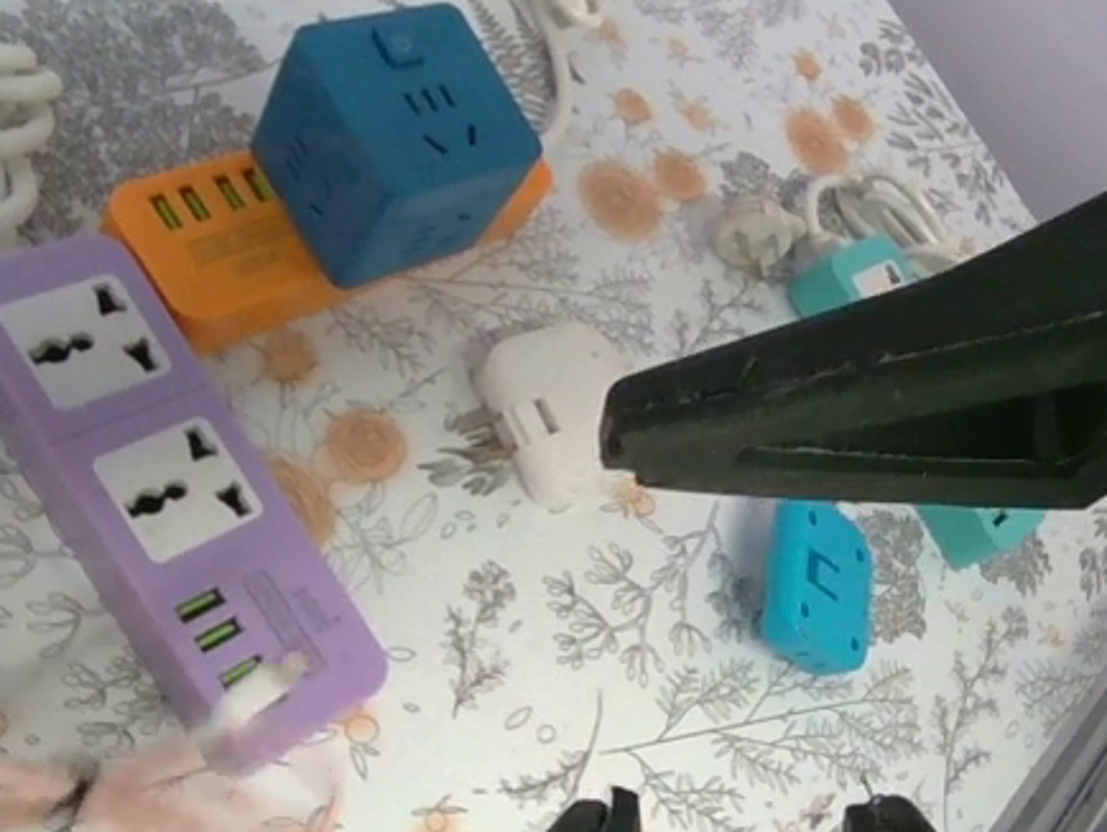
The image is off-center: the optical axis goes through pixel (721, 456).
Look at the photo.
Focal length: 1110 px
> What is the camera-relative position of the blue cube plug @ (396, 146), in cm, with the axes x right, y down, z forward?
(-9.4, -9.0, 31.9)
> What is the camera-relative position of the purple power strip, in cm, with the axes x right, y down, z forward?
(-17.3, -1.7, 30.5)
